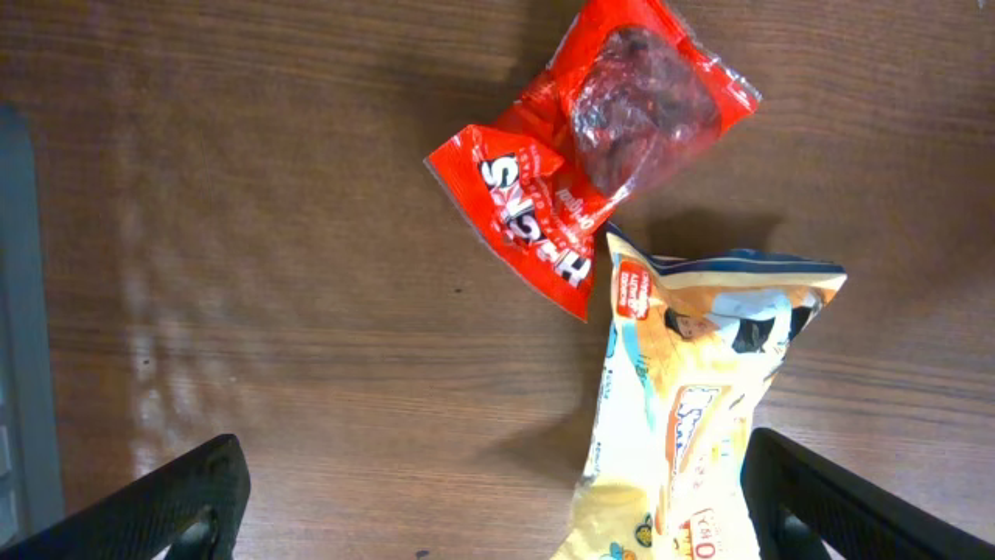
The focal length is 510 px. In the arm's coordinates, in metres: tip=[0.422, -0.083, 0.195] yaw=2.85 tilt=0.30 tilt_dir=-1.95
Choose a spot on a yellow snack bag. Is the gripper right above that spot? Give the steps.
Yellow snack bag: pixel (712, 313)
Going straight down, the gripper lands at: (488, 284)
Offset right in the picture ≈ 0.109 m
Offset up in the picture ≈ -0.005 m
Picture right, in the arm's axes = (cos(yaw), sin(yaw)) = (cos(2.85), sin(2.85)) = (-0.958, 0.287)
Picture up, in the arm's axes = (-sin(yaw), cos(yaw)) = (-0.287, -0.958)
Move = offset right × picture right + offset up × picture up = 0.109 × (-0.958, 0.287) + (-0.005) × (-0.287, -0.958) = (-0.103, 0.036) m
New position = tip + move = (0.422, -0.083) + (-0.103, 0.036) = (0.319, -0.047) m
Length of the move = √((-0.103)² + 0.036²) = 0.109 m
Lined up (within 0.02 m)? 0.109 ≥ 0.02, so no
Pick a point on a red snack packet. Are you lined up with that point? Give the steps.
Red snack packet: pixel (638, 98)
Going straight down, the gripper lands at: (488, 284)
Offset right in the picture ≈ 0.071 m
Offset up in the picture ≈ 0.098 m
Picture right, in the arm's axes = (cos(yaw), sin(yaw)) = (cos(2.85), sin(2.85)) = (-0.958, 0.287)
Picture up, in the arm's axes = (-sin(yaw), cos(yaw)) = (-0.287, -0.958)
Move = offset right × picture right + offset up × picture up = 0.071 × (-0.958, 0.287) + 0.098 × (-0.287, -0.958) = (-0.096, -0.074) m
New position = tip + move = (0.422, -0.083) + (-0.096, -0.074) = (0.326, -0.157) m
Length of the move = √((-0.096)² + (-0.074)²) = 0.121 m
Lined up (within 0.02 m)? 0.121 ≥ 0.02, so no
